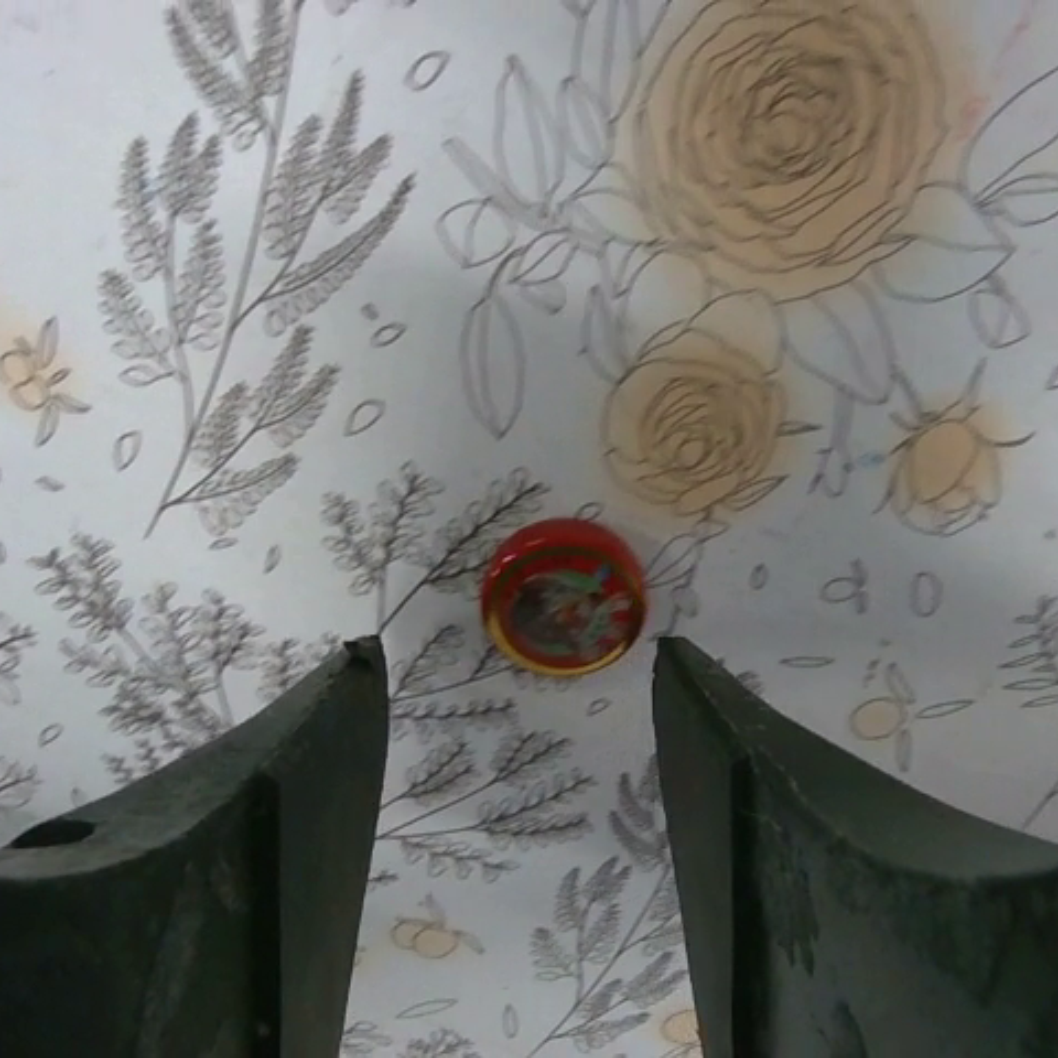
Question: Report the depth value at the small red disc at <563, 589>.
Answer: Approximately 14.5cm.

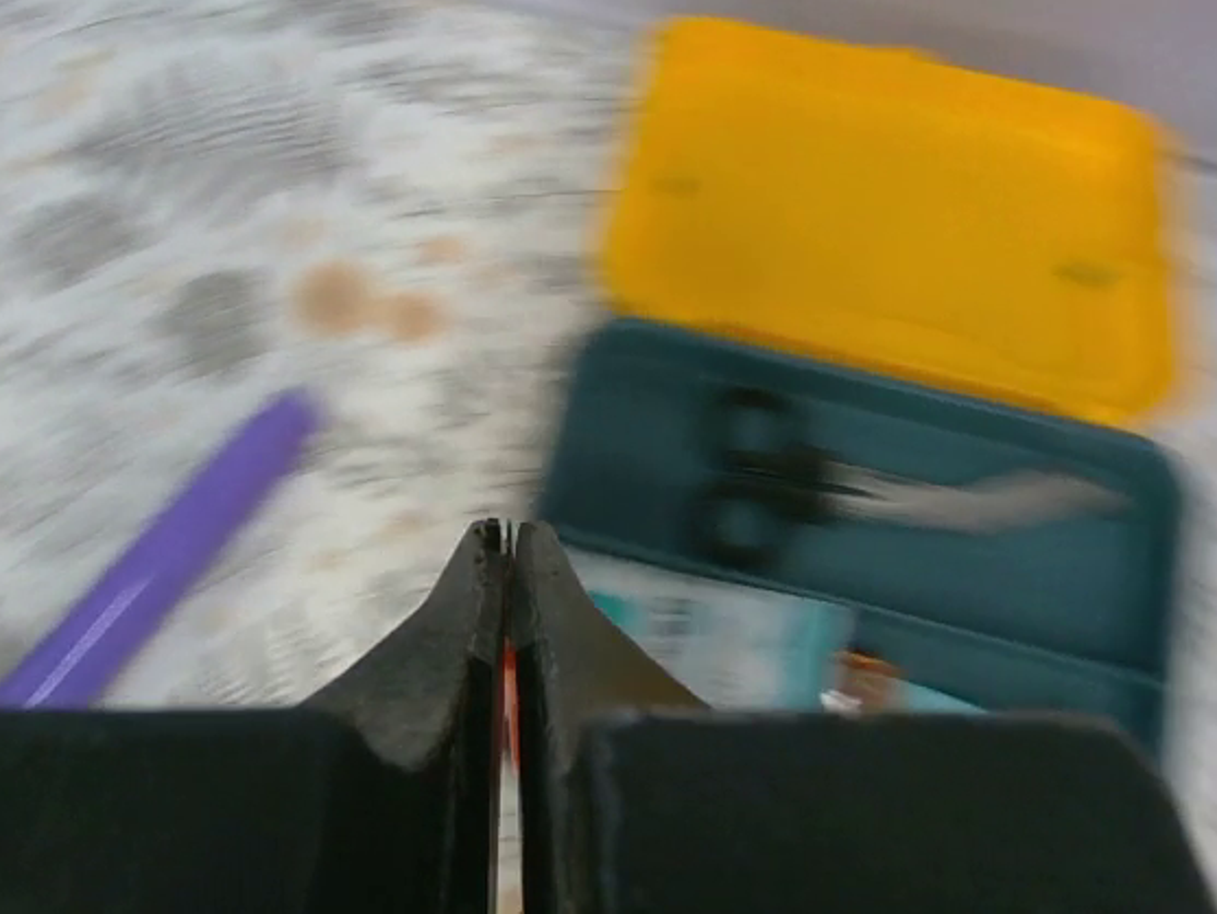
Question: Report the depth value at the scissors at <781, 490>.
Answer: Approximately 33.3cm.

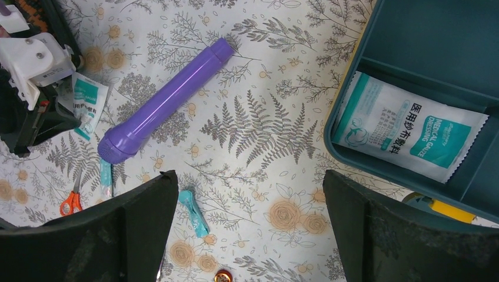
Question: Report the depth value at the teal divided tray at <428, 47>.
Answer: Approximately 19.3cm.

